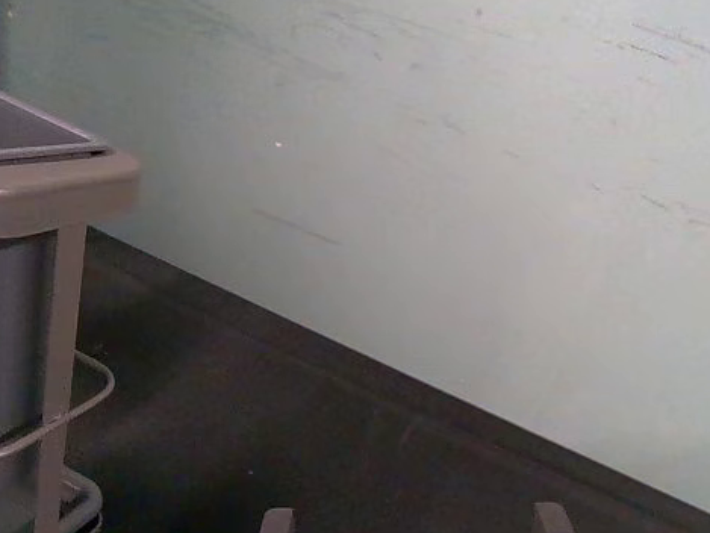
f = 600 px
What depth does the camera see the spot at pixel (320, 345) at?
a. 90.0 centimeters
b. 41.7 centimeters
b.
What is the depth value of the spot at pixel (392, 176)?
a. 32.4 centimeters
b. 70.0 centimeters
b.
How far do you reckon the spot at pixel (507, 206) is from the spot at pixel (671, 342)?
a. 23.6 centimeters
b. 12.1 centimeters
a.
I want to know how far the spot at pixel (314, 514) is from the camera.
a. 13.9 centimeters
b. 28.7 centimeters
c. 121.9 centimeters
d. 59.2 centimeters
b.
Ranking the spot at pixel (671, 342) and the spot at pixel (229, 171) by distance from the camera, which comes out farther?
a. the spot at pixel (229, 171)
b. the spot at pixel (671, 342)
a.
